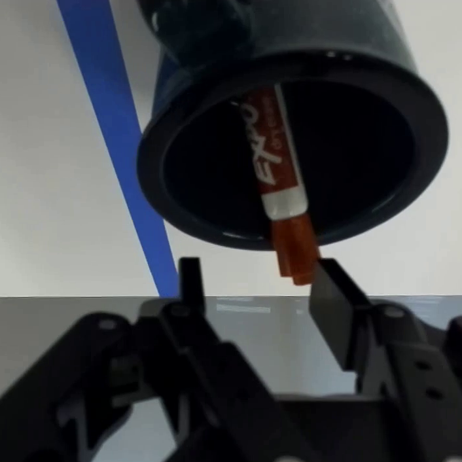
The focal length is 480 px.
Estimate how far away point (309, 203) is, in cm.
19.6
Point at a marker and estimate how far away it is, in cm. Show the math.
Location: (272, 148)
Edges: (260, 192), (303, 182)
Size in the image = sqrt((303 - 260)^2 + (192 - 182)^2) = 44 px
Actual size ≈ 1.7 cm
Depth = focal length * actual size / size in the image = 480 * 1.7 / 44 = 18.5 cm
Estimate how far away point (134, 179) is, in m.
0.318
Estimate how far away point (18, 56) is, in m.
0.243
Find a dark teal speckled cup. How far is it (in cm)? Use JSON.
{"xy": [315, 36], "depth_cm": 13.1}
